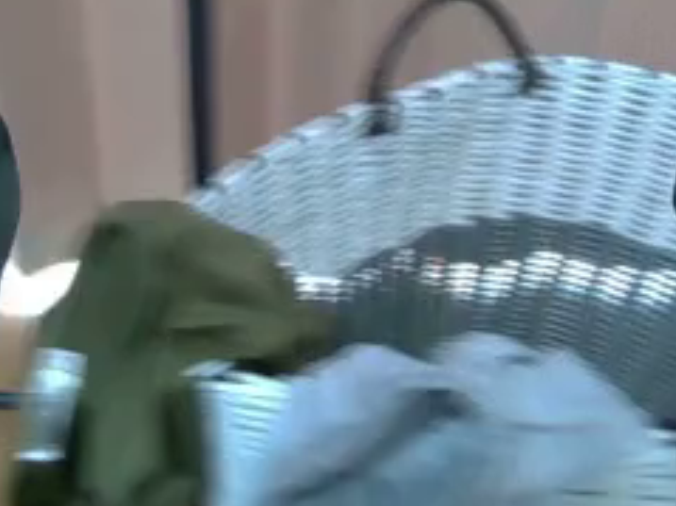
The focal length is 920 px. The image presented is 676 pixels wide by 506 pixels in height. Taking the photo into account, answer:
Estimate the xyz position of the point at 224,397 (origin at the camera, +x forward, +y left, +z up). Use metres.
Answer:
(0.396, 0.049, -0.062)

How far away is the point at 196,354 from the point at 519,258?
0.431m

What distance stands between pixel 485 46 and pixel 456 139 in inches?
14.53

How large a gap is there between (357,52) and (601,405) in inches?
26.53

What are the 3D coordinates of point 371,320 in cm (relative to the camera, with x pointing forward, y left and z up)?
(73.4, -2.7, -5.4)

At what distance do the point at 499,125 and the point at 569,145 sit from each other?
0.066m

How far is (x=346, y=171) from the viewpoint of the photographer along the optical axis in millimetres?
612

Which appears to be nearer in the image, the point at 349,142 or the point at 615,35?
the point at 349,142

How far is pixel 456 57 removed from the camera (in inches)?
39.50

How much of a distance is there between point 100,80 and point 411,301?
453 millimetres

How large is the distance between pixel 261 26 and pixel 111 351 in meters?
0.611

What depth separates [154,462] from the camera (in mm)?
426

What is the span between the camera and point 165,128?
1019 mm

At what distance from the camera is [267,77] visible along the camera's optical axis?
1002 mm

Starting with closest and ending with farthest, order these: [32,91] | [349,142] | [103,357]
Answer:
[103,357]
[349,142]
[32,91]

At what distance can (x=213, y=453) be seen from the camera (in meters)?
0.406

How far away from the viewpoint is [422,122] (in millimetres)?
632

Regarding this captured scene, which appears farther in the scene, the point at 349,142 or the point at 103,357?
the point at 349,142

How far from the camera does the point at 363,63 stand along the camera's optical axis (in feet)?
3.273

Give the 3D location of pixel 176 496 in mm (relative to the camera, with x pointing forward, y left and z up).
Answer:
(440, 77, -117)

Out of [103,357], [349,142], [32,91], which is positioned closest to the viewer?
[103,357]

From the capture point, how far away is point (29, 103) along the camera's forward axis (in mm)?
980
